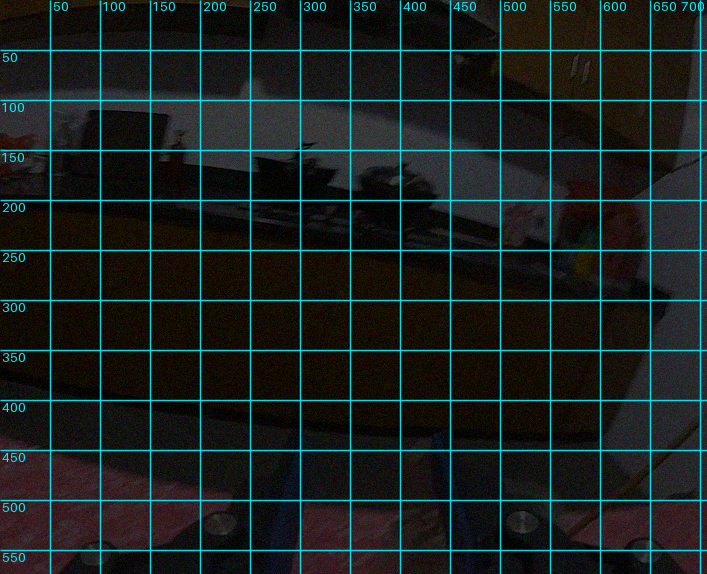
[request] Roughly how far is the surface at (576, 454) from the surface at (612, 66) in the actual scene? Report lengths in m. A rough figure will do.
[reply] 1.8
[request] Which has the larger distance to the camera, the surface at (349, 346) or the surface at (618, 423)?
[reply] surface at (618, 423)
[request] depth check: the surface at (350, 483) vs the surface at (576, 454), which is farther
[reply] surface at (576, 454)
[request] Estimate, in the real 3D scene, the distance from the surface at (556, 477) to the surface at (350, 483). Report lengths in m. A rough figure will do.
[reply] 0.9
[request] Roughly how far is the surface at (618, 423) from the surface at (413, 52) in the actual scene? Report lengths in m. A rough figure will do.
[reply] 2.0
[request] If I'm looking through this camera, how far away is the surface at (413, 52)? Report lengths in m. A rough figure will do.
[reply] 1.7
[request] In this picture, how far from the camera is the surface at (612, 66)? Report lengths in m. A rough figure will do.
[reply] 1.4
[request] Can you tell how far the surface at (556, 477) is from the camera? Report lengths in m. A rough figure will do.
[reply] 1.5
